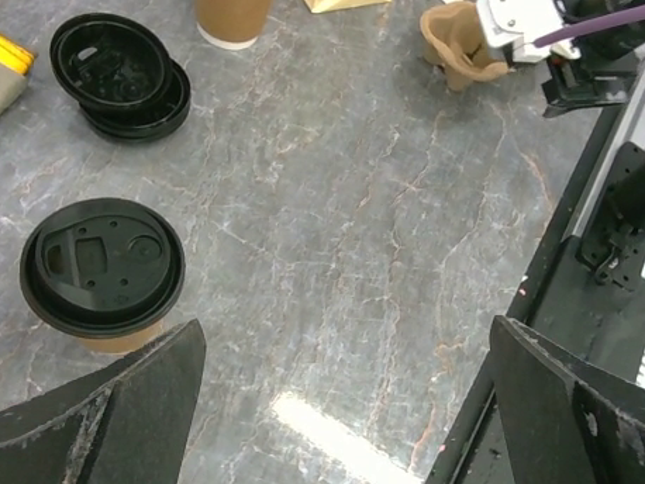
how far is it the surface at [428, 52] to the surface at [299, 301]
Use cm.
33.8 centimetres.

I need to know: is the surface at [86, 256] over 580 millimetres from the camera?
No.

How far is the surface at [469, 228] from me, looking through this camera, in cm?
53.0 centimetres.

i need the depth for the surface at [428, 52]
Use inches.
24.3 inches.

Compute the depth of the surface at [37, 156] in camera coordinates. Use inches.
17.7 inches.

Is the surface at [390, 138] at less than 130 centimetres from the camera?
Yes.

